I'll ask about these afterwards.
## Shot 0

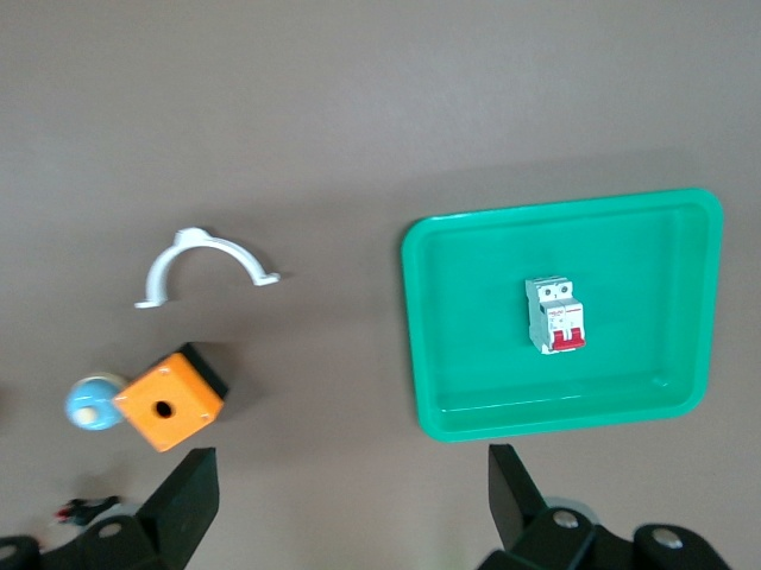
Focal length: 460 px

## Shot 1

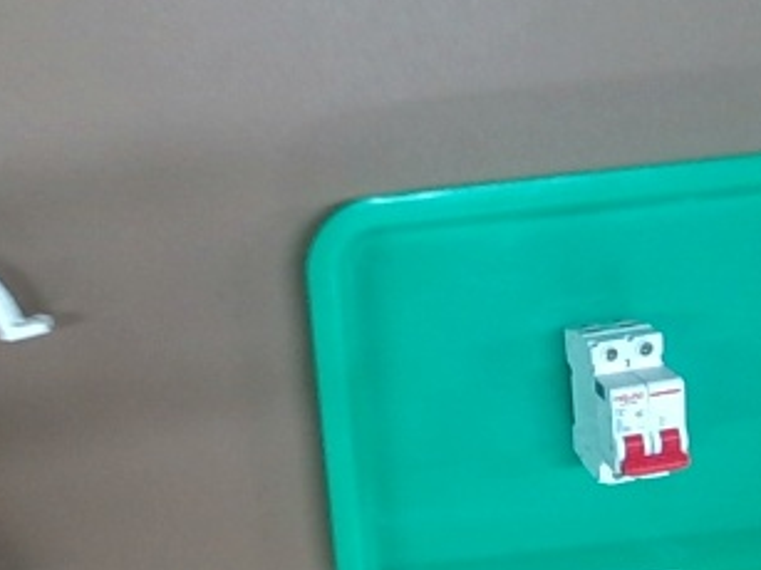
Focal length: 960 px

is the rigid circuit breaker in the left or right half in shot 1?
right
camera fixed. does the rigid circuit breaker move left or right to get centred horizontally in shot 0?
left
